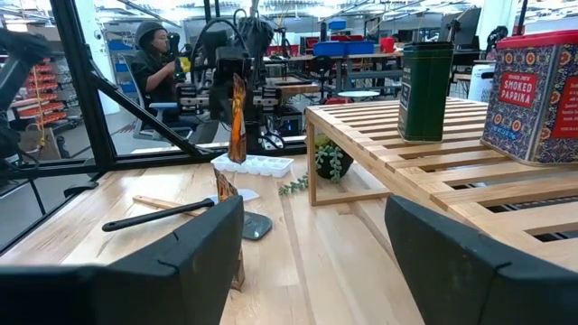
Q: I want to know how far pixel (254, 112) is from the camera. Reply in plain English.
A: It's roughly 0.712 meters from the lens.
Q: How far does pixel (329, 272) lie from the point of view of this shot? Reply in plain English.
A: I'd estimate 0.354 meters.
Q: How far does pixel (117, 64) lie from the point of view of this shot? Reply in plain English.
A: Pixel (117, 64) sits about 3.502 meters away.
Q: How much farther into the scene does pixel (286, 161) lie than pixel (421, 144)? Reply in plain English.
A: Pixel (286, 161) sits 0.426 meters further back.
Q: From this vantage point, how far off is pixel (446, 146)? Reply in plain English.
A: The depth is 0.241 meters.
